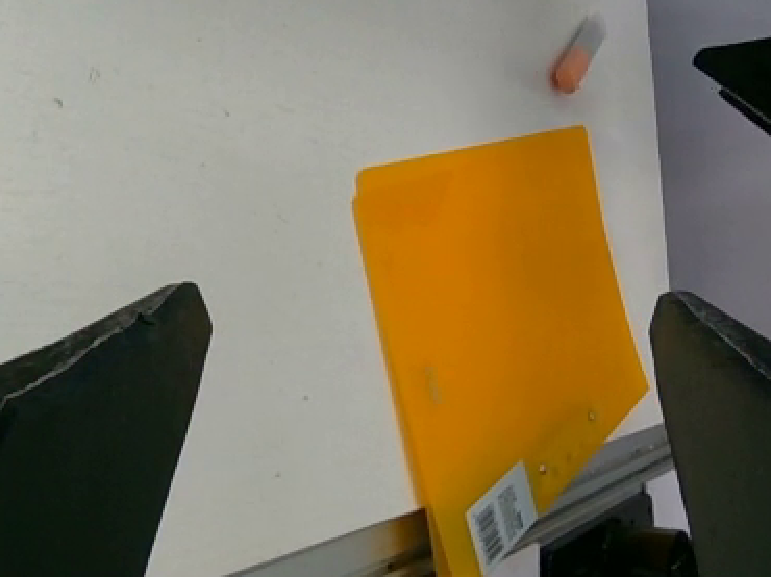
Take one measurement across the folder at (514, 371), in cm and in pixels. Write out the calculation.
Physical span: about 24.8 cm
Opposite edges: (462, 148), (547, 509)
Span in the image = sqrt((547 - 462)^2 + (509 - 148)^2) = 371 px
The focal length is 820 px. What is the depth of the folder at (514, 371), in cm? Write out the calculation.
Distance = focal length * physical span / span in the image = 820 * 24.8 / 371 = 54.8 cm
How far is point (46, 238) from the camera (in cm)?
29.3
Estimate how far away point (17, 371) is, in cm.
10.0
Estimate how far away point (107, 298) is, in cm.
31.1
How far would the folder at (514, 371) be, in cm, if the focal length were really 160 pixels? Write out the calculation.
Distance = focal length * physical span / span in the image = 160 * 24.8 / 371 = 10.7 cm
